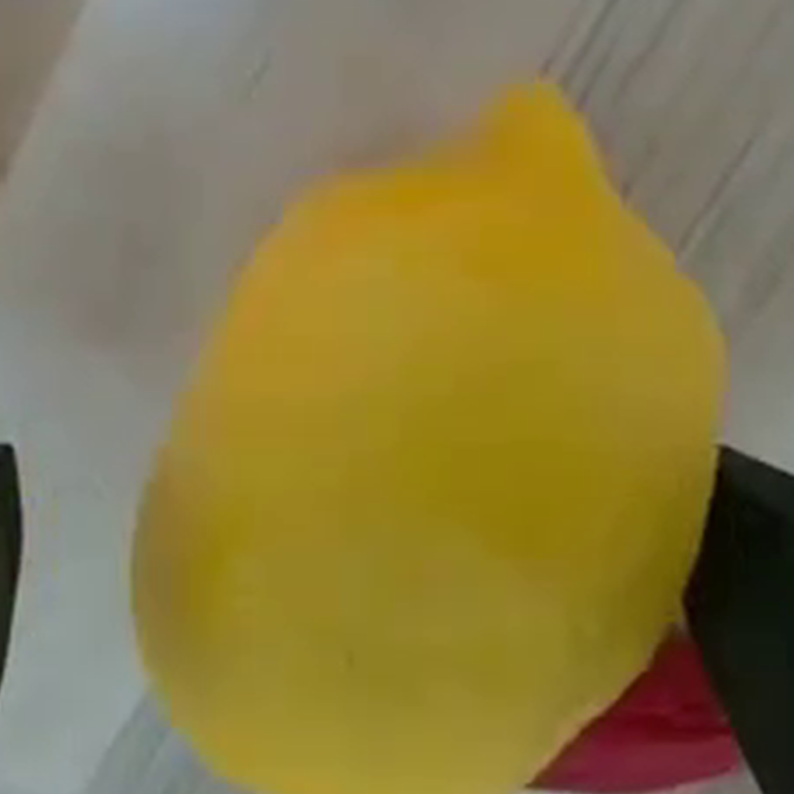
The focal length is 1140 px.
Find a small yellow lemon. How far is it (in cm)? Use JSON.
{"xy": [431, 515], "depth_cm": 8.8}
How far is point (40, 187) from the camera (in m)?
0.123
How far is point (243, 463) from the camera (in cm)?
9.1
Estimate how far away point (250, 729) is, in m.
0.095
